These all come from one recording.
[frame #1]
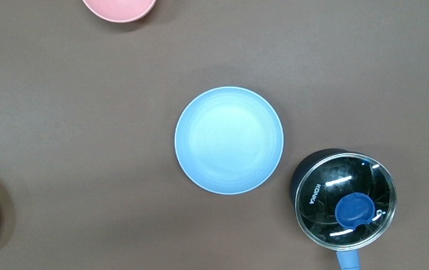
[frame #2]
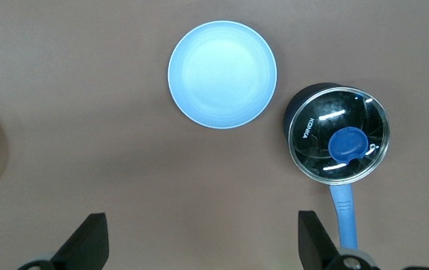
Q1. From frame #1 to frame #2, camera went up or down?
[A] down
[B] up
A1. A

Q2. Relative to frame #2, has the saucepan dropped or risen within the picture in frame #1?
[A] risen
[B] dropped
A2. B

